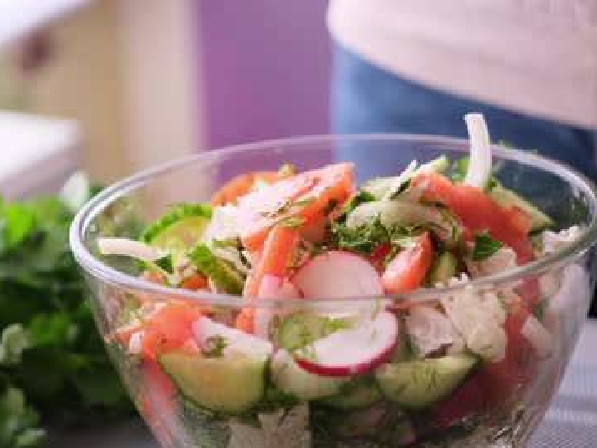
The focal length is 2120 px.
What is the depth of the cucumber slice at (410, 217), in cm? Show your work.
Edges: (347, 214), (460, 229)
Real span: about 4.5 cm
Span in pixels = sqrt((460 - 347)^2 + (229 - 214)^2) = 114 px
Distance from the camera = focal length * real span / span in pixels = 2120 * 4.5 / 114 = 83.7 cm
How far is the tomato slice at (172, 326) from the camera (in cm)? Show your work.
Edges: (143, 345), (197, 345)
Real span: about 2.0 cm
Span in pixels = 197 - 143 = 54 px
Distance from the camera = focal length * real span / span in pixels = 2120 * 2.0 / 54 = 78.5 cm
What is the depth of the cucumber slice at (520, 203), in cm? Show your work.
Edges: (491, 181), (547, 229)
Real span: about 3.1 cm
Span in pixels = sqrt((547 - 491)^2 + (229 - 181)^2) = 74 px
Distance from the camera = focal length * real span / span in pixels = 2120 * 3.1 / 74 = 88.8 cm
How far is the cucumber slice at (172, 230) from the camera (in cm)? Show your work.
Edges: (157, 247), (208, 204)
Real span: about 2.9 cm
Span in pixels = sqrt((208 - 157)^2 + (247 - 204)^2) = 67 px
Distance from the camera = focal length * real span / span in pixels = 2120 * 2.9 / 67 = 91.8 cm
